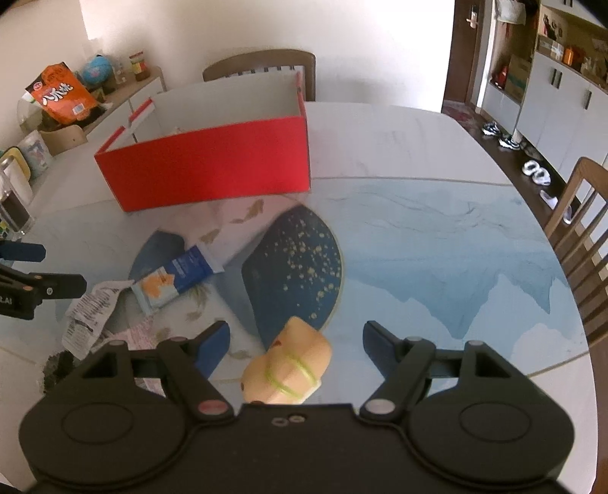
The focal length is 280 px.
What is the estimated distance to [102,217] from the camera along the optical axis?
36.5cm

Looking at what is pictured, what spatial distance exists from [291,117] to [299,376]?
0.798ft

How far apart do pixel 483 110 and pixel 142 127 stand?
310.4 centimetres

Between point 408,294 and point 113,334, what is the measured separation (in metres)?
0.296

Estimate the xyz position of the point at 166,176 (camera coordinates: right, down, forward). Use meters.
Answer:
(-0.166, -0.103, 0.317)

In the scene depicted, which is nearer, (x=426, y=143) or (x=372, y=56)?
(x=426, y=143)

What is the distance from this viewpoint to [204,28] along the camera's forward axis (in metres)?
0.824

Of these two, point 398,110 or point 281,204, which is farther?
point 398,110

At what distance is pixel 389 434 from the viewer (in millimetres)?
47

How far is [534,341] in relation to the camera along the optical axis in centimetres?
20.4

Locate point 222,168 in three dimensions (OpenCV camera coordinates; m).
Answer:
(-0.091, -0.107, 0.316)

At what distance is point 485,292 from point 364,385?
0.534 ft

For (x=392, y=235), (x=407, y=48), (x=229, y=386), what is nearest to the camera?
(x=229, y=386)

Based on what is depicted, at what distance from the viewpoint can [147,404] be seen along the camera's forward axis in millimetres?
52

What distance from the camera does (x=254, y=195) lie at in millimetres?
355

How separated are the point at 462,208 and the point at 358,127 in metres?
0.245

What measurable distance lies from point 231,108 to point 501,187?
47.5 cm

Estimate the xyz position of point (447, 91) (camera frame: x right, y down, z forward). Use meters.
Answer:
(1.564, -1.750, 2.281)

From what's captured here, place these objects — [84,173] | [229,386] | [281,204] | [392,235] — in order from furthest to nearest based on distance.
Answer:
1. [84,173]
2. [281,204]
3. [392,235]
4. [229,386]

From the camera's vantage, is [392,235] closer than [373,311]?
No

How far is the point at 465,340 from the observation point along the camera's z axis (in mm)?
219

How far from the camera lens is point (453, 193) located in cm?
34.3

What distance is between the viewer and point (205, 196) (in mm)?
353
